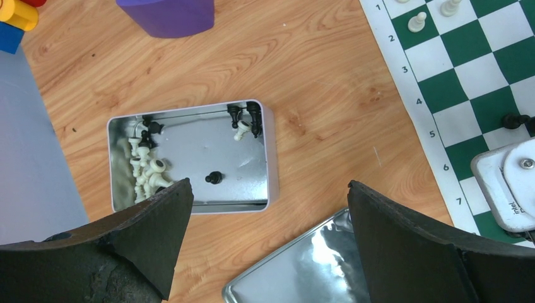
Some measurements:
| lateral correction for the white pawn at pixel [417, 22] (cm; count left as positive) | -14.9 |
| the board at pixel [461, 63] from gripper fingertips (cm) | 25.7 |
| sensor-to-white pawn at pixel [417, 22] distance (cm) | 27.6 |
